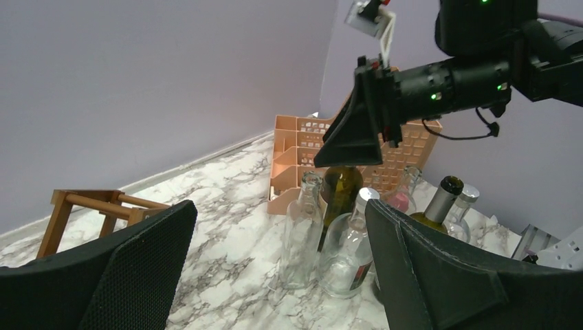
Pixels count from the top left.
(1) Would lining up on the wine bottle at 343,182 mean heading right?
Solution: yes
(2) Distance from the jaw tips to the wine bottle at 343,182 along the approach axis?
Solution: ~9.4 inches
